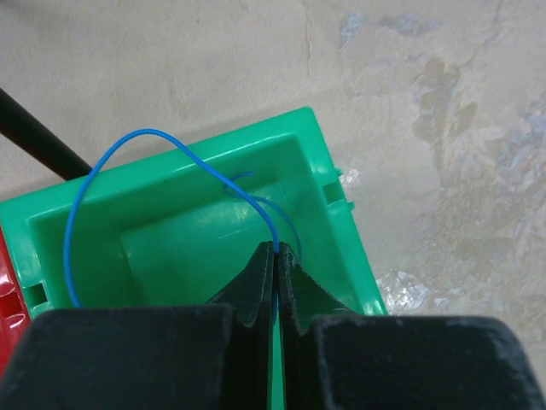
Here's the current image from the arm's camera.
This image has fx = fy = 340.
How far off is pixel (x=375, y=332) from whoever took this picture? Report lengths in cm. 3.2
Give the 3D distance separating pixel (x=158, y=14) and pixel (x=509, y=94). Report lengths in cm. 23.6
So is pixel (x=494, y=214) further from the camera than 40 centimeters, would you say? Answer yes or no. no
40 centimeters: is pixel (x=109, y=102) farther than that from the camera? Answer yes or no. no
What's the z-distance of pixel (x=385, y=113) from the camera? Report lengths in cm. 21.6
